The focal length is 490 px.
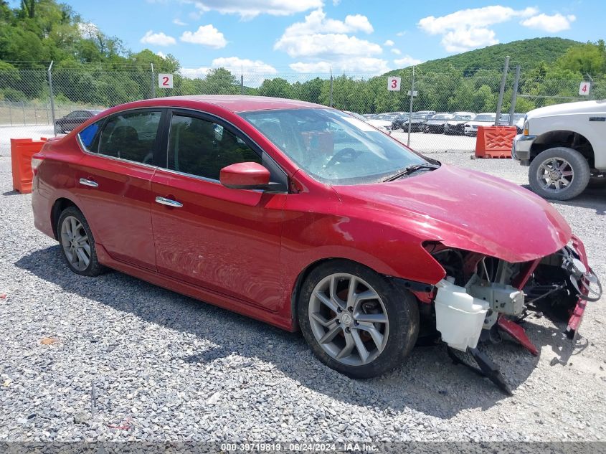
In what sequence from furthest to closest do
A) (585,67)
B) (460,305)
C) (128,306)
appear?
(585,67), (128,306), (460,305)

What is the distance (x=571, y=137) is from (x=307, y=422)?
766cm

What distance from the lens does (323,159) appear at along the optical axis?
3.35 meters

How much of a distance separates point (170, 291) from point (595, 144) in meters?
6.82

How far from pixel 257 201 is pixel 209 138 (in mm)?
749

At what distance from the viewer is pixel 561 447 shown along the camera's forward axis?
2.41 m

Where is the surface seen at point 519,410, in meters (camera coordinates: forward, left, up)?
(2.70, -1.20, -1.02)

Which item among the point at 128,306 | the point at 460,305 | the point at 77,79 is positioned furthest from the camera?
the point at 77,79

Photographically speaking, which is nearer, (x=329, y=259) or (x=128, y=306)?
(x=329, y=259)

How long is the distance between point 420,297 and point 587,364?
4.67 ft

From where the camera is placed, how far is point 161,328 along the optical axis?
3.61 metres

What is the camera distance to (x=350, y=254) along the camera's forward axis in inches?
110

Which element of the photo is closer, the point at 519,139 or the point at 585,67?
the point at 519,139

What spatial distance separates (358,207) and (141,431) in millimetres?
1677

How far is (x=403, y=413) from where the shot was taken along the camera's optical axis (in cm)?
265

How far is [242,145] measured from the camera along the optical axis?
339 centimetres

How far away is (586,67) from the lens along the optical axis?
65.1 meters

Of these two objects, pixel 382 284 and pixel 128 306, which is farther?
pixel 128 306

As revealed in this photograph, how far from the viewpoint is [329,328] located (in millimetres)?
3062

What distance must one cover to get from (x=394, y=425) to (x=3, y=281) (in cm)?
384

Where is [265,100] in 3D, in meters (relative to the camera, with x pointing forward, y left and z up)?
(4.07, 0.31, 1.06)

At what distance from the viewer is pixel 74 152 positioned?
14.7 feet

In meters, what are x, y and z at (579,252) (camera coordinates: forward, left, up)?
(3.56, -2.01, -0.18)
